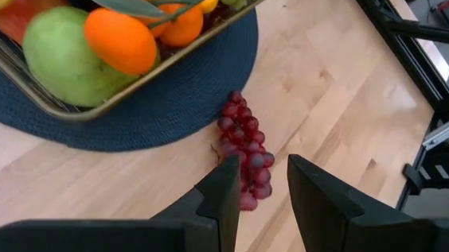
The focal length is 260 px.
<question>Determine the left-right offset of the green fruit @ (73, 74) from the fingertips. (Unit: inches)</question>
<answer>left 4.8 inches</answer>
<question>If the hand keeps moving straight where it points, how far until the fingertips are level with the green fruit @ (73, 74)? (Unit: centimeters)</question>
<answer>7.5 centimeters</answer>
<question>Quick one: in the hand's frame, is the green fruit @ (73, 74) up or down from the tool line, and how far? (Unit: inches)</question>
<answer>up 1.1 inches</answer>
